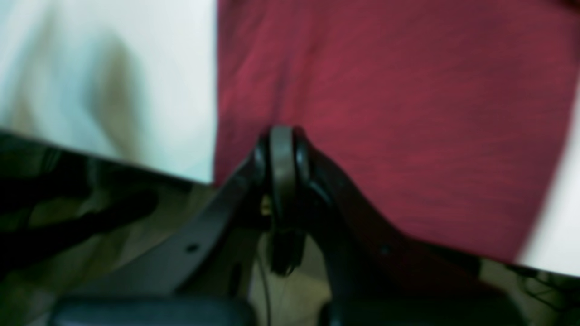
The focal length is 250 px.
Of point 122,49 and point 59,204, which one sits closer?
point 122,49

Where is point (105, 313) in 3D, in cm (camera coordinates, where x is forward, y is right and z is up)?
(4.0, -3.0, -2.4)

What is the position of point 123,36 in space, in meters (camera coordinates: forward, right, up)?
(0.154, -0.105, 0.080)

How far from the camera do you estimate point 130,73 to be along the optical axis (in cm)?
15.6

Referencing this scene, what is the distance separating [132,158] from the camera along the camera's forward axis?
0.161 metres

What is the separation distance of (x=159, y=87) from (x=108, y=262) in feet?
3.809

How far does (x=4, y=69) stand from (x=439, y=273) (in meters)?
0.271

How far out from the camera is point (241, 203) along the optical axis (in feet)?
0.242

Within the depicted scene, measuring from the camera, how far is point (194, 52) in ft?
0.500

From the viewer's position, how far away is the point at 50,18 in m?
0.159

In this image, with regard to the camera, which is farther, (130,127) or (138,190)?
(138,190)

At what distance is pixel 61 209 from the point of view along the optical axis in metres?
1.005

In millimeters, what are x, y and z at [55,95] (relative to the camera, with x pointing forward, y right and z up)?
(164, -157, 45)

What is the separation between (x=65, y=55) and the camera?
160mm

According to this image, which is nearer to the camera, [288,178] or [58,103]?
[288,178]

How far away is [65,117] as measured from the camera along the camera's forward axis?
165mm

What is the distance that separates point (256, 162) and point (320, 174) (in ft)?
0.076

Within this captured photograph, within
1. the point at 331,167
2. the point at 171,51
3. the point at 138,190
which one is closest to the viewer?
the point at 331,167

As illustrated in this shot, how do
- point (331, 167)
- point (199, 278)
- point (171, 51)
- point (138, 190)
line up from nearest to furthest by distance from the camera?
1. point (199, 278)
2. point (331, 167)
3. point (171, 51)
4. point (138, 190)

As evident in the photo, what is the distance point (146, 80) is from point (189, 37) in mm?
38

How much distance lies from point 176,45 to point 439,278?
173mm

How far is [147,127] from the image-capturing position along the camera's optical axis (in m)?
0.157

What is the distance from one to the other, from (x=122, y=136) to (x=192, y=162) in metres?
0.051
